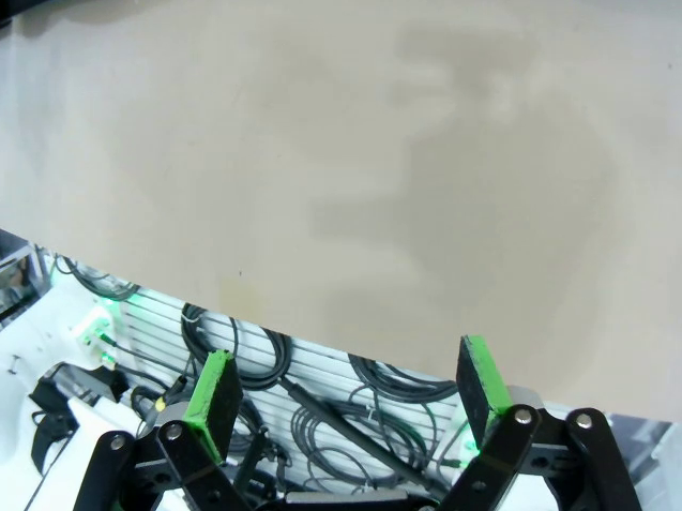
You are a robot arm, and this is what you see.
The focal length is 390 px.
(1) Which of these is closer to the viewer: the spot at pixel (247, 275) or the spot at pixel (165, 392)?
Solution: the spot at pixel (247, 275)
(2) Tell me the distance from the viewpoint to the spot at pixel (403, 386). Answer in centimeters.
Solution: 49.7 centimeters
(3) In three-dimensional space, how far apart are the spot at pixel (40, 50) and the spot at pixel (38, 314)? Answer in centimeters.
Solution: 41.5 centimeters
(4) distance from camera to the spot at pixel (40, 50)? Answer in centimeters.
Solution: 28.6 centimeters
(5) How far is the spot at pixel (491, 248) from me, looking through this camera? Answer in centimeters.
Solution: 24.5 centimeters
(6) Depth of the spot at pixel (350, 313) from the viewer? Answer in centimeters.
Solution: 31.4 centimeters
